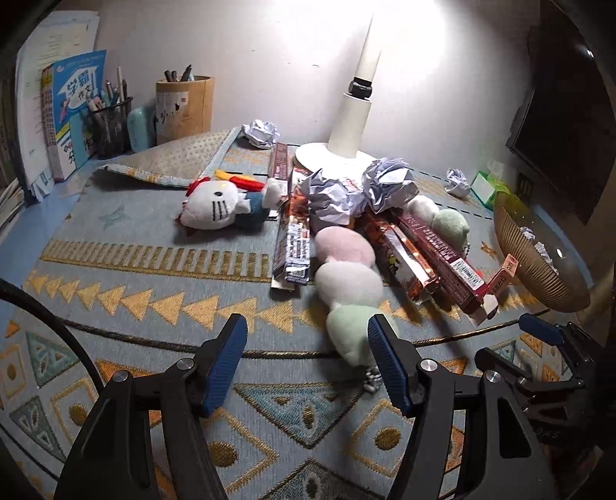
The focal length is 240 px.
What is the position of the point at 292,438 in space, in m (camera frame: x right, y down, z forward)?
(-0.007, 0.102, 0.104)

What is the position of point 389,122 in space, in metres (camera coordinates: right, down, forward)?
(0.160, -0.255, 0.377)

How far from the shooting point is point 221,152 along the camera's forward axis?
29.4 centimetres

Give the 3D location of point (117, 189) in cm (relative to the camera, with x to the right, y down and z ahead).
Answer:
(-23.9, -8.6, 22.1)

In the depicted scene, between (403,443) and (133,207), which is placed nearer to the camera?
(403,443)

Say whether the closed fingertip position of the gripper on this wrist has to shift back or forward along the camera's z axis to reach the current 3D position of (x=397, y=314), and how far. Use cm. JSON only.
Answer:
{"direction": "forward", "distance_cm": 4.9}

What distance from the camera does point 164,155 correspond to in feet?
0.797

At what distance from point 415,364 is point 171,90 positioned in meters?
0.380

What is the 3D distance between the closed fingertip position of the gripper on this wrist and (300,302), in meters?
0.041

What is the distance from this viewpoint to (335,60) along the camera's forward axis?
0.290 m

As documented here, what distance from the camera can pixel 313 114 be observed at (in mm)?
361

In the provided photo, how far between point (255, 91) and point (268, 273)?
0.323m

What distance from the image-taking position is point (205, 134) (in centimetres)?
28.7

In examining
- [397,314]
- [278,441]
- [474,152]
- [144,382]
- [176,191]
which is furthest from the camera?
[474,152]

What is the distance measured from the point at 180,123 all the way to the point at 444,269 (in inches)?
14.36

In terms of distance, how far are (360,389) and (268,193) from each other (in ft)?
0.537

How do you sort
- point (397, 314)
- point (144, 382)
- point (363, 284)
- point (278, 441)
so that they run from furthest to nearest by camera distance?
1. point (397, 314)
2. point (363, 284)
3. point (278, 441)
4. point (144, 382)

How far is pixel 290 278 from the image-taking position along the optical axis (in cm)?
16.7

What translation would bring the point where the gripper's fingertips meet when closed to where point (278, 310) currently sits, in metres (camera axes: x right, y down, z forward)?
(-0.019, 0.003, 0.033)

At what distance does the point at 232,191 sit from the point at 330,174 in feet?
0.478

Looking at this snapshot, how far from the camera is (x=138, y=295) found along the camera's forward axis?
0.143 meters

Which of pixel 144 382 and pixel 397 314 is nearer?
pixel 144 382

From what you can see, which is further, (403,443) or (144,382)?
(403,443)

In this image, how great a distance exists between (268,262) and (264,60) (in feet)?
1.098

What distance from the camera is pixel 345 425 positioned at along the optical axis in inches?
4.47

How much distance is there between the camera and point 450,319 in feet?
0.604

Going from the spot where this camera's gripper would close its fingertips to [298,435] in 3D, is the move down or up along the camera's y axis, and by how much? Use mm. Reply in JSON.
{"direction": "down", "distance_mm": 66}
